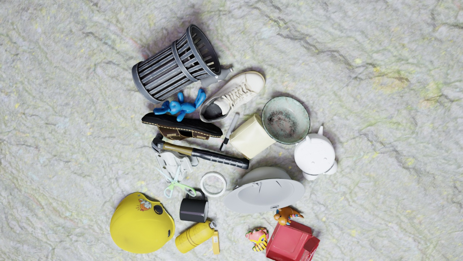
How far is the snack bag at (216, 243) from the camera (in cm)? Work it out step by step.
Edges: (214, 231), (216, 254)
True size ~ 8.8 cm
Size in the image = sqrt((216 - 214)**2 + (254 - 231)**2) = 23 px
Focal length ~ 330 px
Depth = focal length * true size / size in the image = 330 * 8.8 / 23 = 126.3 cm
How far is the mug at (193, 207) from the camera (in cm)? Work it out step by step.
Edges: (194, 188), (194, 222)
True size ~ 11.9 cm
Size in the image = 222 - 188 = 34 px
Depth = focal length * true size / size in the image = 330 * 11.9 / 34 = 115.5 cm
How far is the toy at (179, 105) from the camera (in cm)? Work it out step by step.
Edges: (160, 114), (200, 88)
True size ~ 15.3 cm
Size in the image = sqrt((200 - 160)**2 + (114 - 88)**2) = 48 px
Depth = focal length * true size / size in the image = 330 * 15.3 / 48 = 105.2 cm
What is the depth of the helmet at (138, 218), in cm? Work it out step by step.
Edges: (109, 223), (174, 223)
True size ~ 23.6 cm
Size in the image = 174 - 109 = 65 px
Depth = focal length * true size / size in the image = 330 * 23.6 / 65 = 119.8 cm
